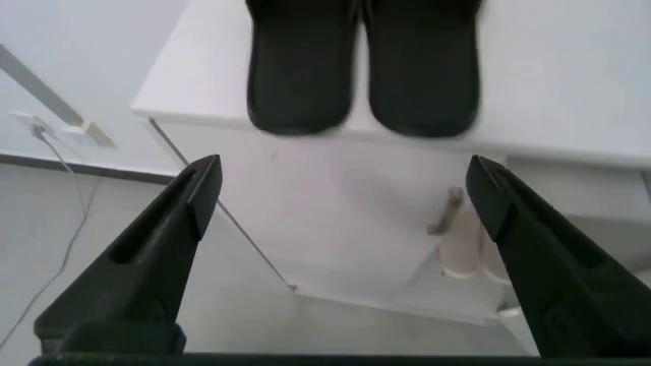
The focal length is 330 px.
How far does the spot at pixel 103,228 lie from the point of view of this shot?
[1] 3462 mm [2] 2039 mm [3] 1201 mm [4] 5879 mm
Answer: [3] 1201 mm
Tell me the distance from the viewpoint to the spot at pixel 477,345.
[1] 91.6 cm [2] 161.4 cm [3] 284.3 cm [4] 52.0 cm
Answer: [1] 91.6 cm
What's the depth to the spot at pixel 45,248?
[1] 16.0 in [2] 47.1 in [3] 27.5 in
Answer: [2] 47.1 in
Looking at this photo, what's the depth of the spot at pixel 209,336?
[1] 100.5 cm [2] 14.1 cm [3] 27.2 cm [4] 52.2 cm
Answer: [1] 100.5 cm
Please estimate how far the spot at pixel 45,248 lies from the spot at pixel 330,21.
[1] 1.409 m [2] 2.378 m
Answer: [1] 1.409 m
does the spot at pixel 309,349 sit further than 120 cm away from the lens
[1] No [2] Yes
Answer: [1] No
